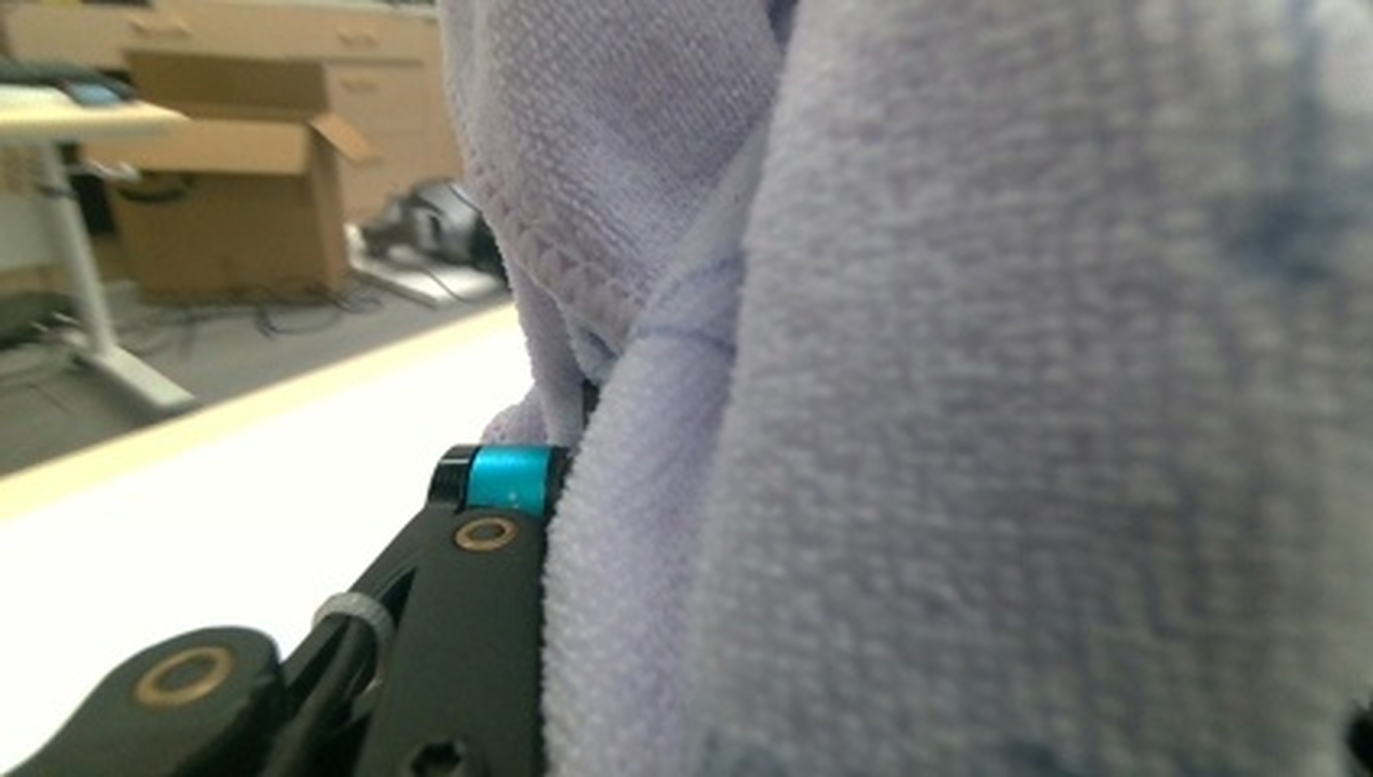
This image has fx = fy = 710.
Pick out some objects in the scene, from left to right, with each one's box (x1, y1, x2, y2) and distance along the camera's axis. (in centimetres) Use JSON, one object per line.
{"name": "white desk", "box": [0, 104, 194, 414], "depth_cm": 109.6}
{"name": "white desk", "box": [0, 308, 528, 774], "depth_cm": 33.2}
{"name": "beige drawer cabinet", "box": [6, 0, 460, 220], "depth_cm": 250.5}
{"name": "brown cardboard box", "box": [84, 52, 372, 301], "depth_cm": 194.4}

